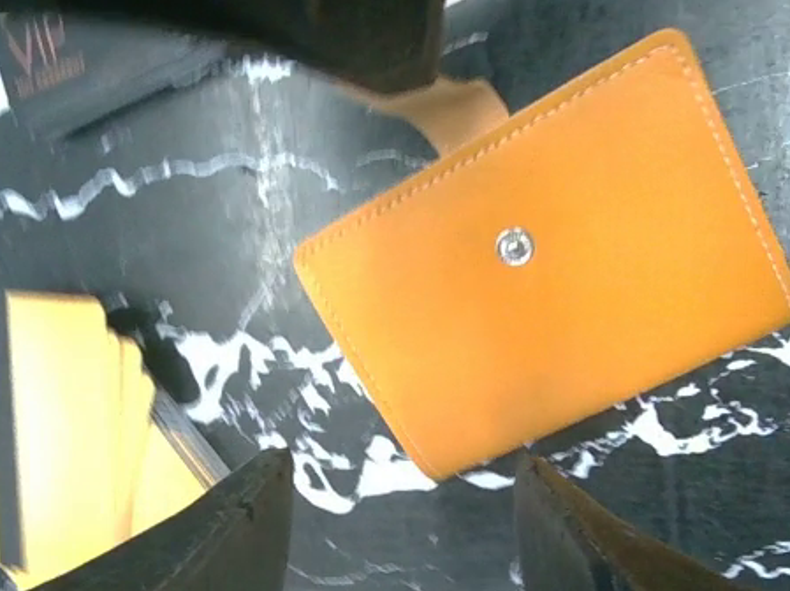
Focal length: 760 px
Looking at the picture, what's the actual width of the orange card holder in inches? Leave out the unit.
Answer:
4
